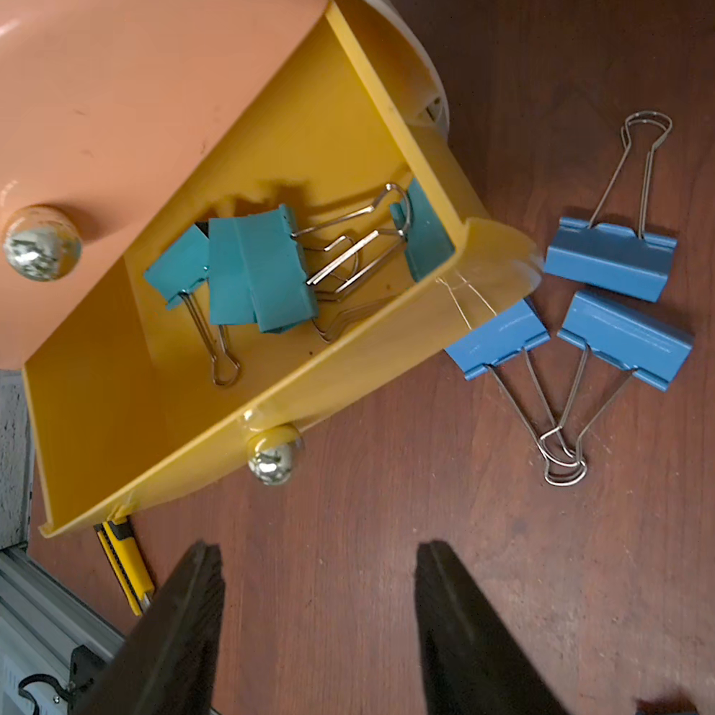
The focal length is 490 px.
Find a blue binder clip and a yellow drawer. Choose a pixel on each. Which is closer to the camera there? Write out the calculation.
Blue binder clip: at (615, 258), depth ≈ 23.1 cm
Yellow drawer: at (125, 375), depth ≈ 27.7 cm
Depths: 23.1 < 27.7
Closer to the camera: blue binder clip
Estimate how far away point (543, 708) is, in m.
0.06
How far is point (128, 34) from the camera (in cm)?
12.3
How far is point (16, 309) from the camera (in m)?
0.19
